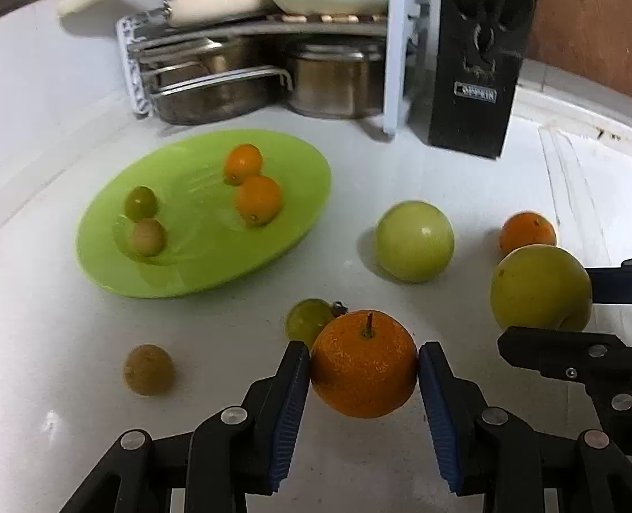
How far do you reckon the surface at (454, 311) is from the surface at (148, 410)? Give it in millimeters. ~186 mm
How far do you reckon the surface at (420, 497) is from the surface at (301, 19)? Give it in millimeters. ~394 mm
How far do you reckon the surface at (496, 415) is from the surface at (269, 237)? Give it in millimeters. ~187 mm
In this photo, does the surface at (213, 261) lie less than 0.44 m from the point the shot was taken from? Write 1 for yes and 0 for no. 1
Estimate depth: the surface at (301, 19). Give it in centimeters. ~29.6 cm
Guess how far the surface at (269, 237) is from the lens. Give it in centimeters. ~23.2 cm
